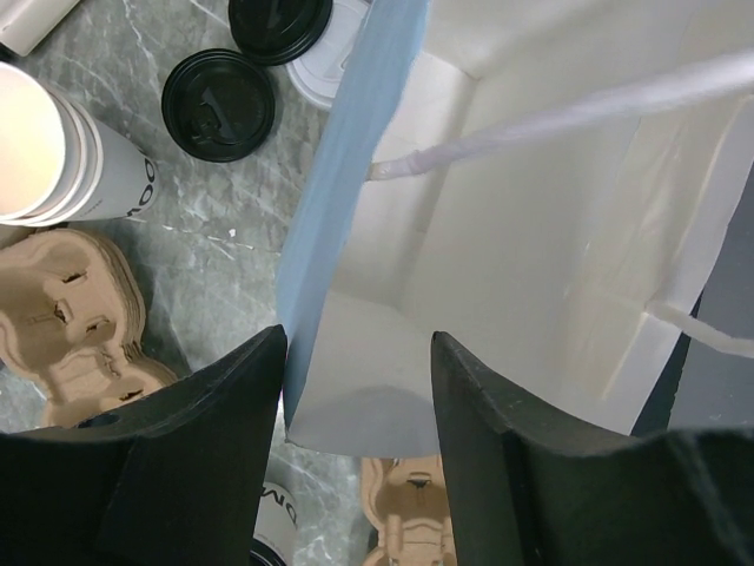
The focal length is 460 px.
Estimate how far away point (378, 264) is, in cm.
40.2
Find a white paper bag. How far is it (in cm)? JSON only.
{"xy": [554, 252], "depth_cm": 22.1}
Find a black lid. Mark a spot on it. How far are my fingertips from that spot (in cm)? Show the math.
Where the fingertips would meet: pixel (357, 341), depth ≈ 14.9 cm
Black lid: pixel (218, 97), depth ≈ 38.4 cm
Ahead = object depth − fingertip depth = 38.4 − 14.9 = 23.5 cm
Right of the fingertips ≈ -12.5 cm
Down from the fingertips ≈ -17.6 cm
Distance = √(ahead² + right² + down²) = √(23.5² + (-12.5)² + (-17.6)²) = 31.9 cm
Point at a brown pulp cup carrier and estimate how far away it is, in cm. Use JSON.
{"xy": [72, 301], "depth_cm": 37.9}
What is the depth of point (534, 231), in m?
0.242
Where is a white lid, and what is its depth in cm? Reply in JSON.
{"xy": [315, 73], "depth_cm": 36.7}
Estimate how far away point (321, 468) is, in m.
0.415
